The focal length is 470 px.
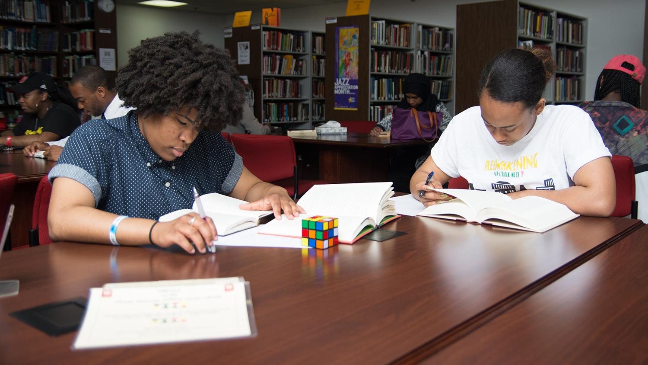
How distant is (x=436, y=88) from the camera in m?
7.02

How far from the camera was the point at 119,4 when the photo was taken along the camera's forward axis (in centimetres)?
920

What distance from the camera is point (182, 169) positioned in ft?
4.80

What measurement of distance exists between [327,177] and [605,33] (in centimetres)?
474

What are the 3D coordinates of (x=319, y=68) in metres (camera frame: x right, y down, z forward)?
(-0.08, -1.86, 7.71)

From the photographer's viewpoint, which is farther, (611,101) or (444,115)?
(444,115)

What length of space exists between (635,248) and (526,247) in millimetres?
259

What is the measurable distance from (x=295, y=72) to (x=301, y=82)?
10.8 inches

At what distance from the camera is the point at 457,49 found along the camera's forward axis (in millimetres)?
5164

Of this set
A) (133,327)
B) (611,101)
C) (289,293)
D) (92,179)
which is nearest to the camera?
(133,327)

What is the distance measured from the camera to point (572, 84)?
6.48 metres

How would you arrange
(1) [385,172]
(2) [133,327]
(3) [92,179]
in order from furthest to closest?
(1) [385,172] → (3) [92,179] → (2) [133,327]

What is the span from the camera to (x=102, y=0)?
6238 mm

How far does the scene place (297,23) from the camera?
381 inches

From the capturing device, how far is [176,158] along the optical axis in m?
1.45

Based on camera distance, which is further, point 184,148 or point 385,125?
point 385,125

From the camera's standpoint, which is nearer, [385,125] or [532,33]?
[385,125]

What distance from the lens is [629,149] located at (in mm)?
2381

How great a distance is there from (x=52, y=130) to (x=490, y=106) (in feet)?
11.2

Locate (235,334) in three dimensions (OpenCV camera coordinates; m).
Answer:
(-0.12, 0.20, 0.63)

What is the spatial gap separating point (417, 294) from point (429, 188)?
2.45 ft

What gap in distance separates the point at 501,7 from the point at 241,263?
16.3 feet

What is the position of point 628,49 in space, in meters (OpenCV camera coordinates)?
(3.95, -1.72, 6.09)
